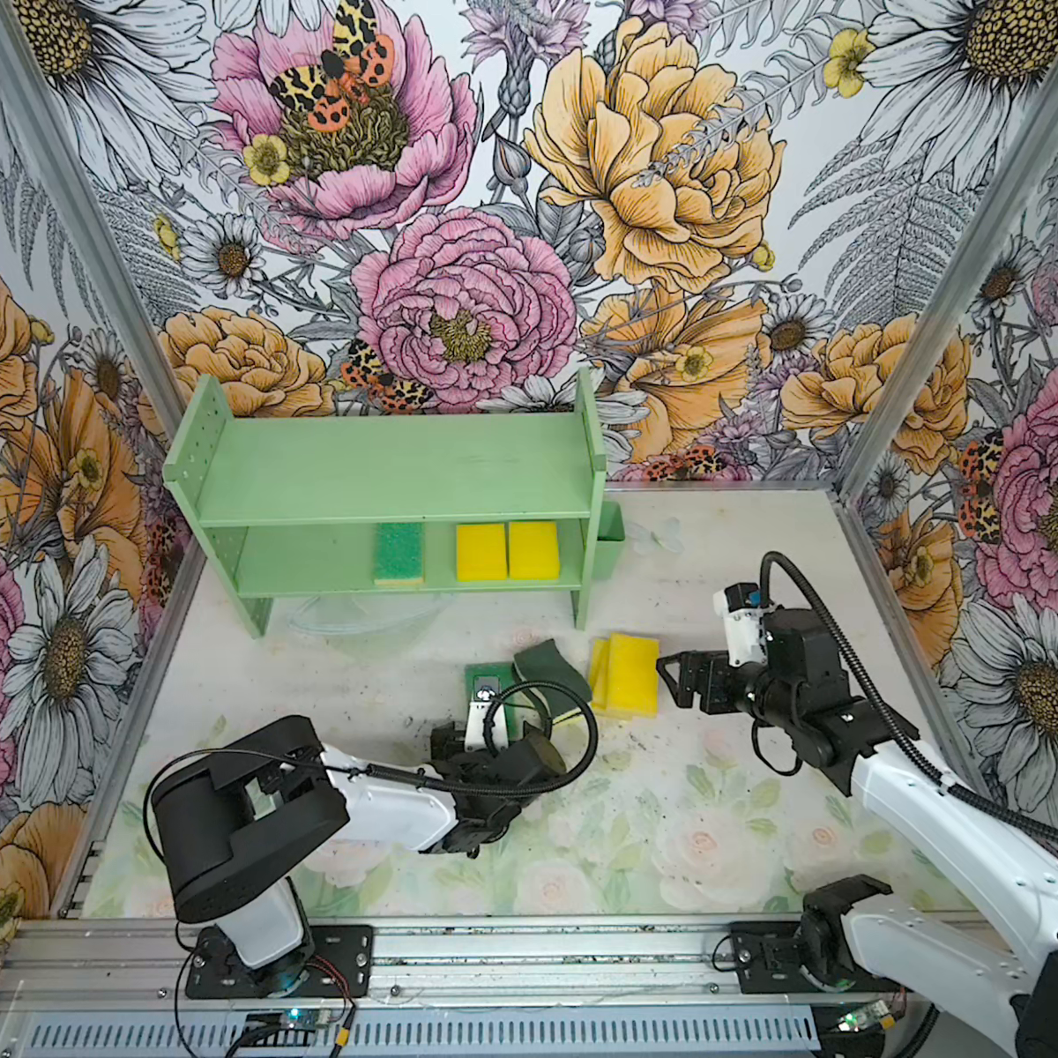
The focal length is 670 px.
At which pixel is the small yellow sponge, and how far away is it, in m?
(480, 548), 0.951 m
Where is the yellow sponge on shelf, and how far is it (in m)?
(533, 545), 0.956 m
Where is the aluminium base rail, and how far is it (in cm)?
(598, 973), 74.6 cm
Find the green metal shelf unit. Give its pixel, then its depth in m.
(272, 528), 1.013 m
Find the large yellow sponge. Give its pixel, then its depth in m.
(624, 686), 0.916 m
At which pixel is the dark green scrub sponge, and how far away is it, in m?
(544, 657), 0.962 m
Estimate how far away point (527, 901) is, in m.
0.803
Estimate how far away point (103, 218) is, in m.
0.909
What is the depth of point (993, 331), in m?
0.930
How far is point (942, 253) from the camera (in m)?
0.963
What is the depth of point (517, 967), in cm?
75.6
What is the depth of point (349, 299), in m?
1.009
